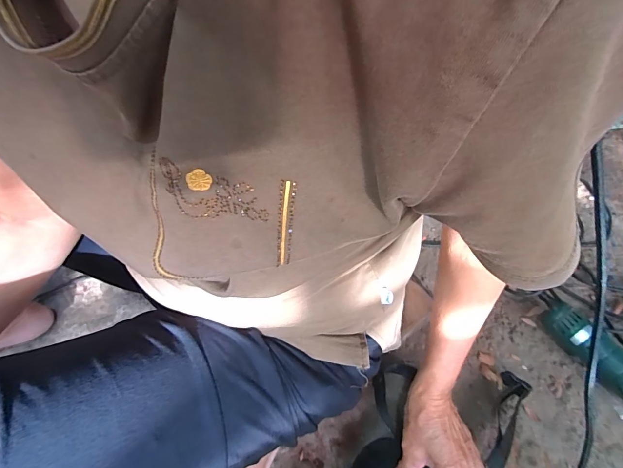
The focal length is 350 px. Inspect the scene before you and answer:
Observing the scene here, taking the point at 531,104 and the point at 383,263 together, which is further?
the point at 383,263

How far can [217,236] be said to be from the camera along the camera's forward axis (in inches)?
7.01

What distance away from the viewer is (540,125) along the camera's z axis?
0.092 metres

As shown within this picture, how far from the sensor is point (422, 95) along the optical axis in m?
0.096

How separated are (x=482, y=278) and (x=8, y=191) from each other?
0.397 metres

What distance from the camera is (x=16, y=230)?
0.959 ft

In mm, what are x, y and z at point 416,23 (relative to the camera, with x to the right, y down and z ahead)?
(26, -52, 88)

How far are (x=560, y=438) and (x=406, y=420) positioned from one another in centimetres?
24.4

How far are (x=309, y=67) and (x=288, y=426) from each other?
0.268 metres

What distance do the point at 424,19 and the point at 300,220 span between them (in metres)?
0.095

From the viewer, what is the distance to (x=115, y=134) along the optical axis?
199 millimetres

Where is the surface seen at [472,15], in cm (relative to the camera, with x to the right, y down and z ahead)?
(3.6, -4.9, 8.0)

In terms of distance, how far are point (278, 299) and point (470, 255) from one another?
0.582 ft

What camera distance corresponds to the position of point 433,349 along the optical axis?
1.217 ft

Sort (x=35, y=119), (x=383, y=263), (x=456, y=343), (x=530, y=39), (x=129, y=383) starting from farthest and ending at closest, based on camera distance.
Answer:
(x=456, y=343) → (x=383, y=263) → (x=129, y=383) → (x=35, y=119) → (x=530, y=39)

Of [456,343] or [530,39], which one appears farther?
[456,343]

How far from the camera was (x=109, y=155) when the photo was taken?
0.689ft

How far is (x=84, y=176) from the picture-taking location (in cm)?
21.7

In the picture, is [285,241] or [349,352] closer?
[285,241]

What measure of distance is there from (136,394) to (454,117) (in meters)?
0.230

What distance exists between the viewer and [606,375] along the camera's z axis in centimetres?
50.4

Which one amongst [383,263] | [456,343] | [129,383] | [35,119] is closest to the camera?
[35,119]

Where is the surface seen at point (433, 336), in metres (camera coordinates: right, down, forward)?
(0.129, 0.108, 0.373)
